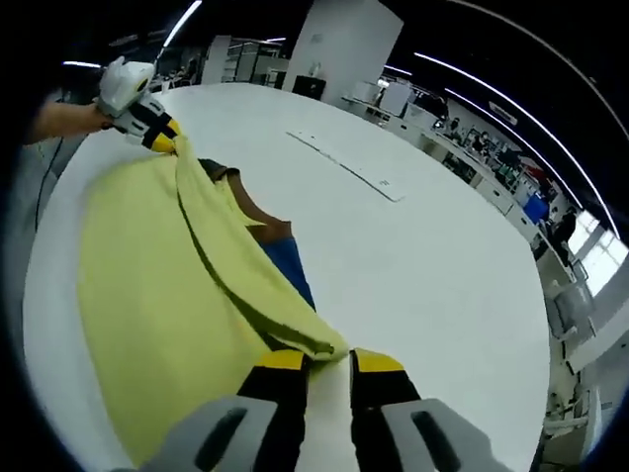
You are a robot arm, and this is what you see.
1. Work out how much farther the strip at pixel (344,166) lies from the camera than the yellow garment at pixel (166,286) does.
approximately 22.1 cm
2. Given 21 cm, is the spot at (252,333) nearer the camera than that? (Y/N)
Y
3. what is distance of the spot at (421,124) to the camera
approximately 176.8 cm
